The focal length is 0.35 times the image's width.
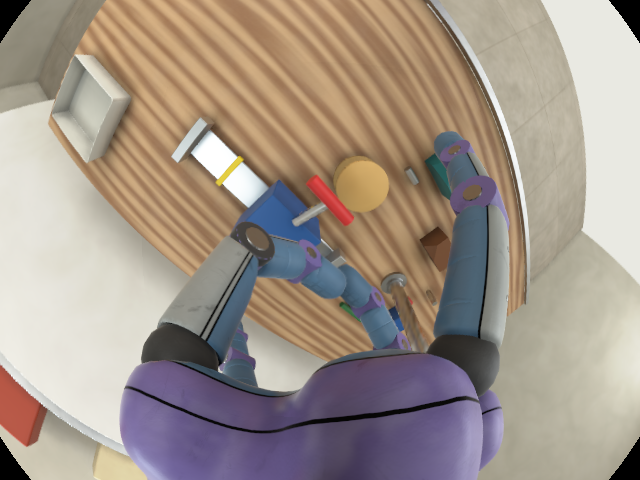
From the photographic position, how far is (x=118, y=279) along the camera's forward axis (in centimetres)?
54.7

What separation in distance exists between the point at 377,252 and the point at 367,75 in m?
0.365

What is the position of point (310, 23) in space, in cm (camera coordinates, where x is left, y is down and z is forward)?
(1.6, -35.7, 25.2)

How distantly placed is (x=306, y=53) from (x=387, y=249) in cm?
42.8

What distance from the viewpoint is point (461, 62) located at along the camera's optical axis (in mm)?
279

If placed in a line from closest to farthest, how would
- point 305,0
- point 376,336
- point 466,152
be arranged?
1. point 466,152
2. point 376,336
3. point 305,0

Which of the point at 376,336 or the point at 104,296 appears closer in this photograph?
the point at 376,336

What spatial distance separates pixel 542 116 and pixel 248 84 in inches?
80.81

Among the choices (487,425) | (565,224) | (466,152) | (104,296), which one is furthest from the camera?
(565,224)

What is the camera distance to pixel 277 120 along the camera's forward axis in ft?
1.127

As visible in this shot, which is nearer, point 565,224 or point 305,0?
point 305,0

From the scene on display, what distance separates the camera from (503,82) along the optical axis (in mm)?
860

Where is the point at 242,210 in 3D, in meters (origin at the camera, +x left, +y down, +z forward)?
(0.153, -0.058, 0.428)

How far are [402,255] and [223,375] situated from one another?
1.677 ft

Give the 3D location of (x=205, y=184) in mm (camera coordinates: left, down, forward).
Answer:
(223, -108, 393)

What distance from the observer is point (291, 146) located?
37.0 centimetres

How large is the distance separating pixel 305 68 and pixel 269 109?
0.094 meters

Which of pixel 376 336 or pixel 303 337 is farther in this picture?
pixel 303 337

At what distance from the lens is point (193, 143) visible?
0.314m

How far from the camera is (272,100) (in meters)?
0.324

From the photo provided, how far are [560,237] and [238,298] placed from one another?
10.582 ft

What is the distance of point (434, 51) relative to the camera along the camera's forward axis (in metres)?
0.274

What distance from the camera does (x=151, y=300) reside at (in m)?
0.626
